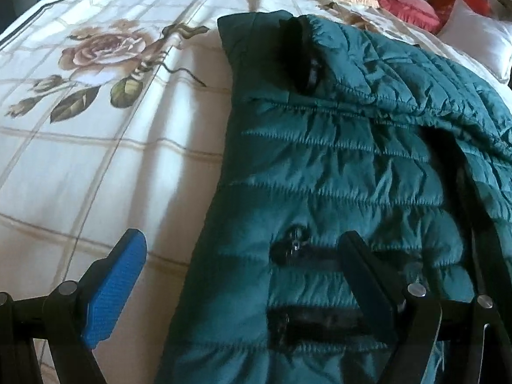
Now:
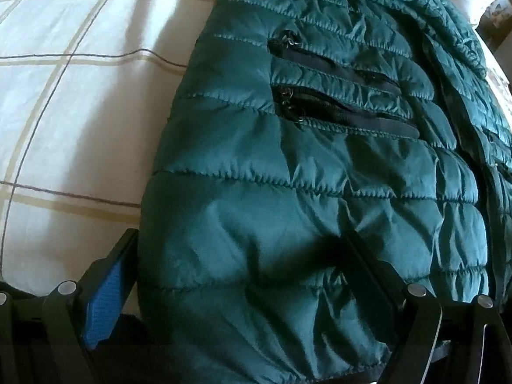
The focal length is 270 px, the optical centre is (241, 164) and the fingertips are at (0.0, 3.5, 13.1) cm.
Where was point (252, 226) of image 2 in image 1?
out of view
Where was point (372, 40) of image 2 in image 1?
[397, 197]
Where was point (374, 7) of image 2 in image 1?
[404, 133]
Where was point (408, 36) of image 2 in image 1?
[441, 166]
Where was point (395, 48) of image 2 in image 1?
[424, 198]
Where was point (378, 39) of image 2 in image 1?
[405, 193]
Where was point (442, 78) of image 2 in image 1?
[475, 216]
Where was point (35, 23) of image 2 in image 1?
[42, 183]
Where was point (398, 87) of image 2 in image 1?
[420, 262]
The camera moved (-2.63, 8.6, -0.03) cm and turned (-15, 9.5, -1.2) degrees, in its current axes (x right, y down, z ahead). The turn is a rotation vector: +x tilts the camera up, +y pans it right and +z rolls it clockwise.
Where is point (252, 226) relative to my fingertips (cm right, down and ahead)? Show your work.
Same point in image 1: out of view, so can't triangulate
Depth by eye ≈ 9.8 cm
Right of the camera = (x - centre x) × depth / focal length = (252 - 241) × 9.8 / 270 = 0.4 cm
Down from the camera = (y - centre y) × depth / focal length = (226 - 164) × 9.8 / 270 = 2.3 cm
Offset = (right, down, depth) - fingertips = (0.4, 2.3, 9.8) - (0.0, 3.5, 13.1) = (0.4, -1.2, -3.3) cm
Between the fingers? no
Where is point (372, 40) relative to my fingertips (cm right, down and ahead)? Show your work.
Same point in image 1: (397, 197)
Lens distortion: too large to triangulate
Depth by eye ≈ 19.4 cm
Right of the camera ≈ 11.2 cm
Down from the camera ≈ -10.6 cm
Offset = (right, down, depth) - fingertips = (11.2, -10.6, 19.4) - (0.0, 3.5, 13.1) = (11.2, -14.1, 6.3) cm
Between the fingers? no
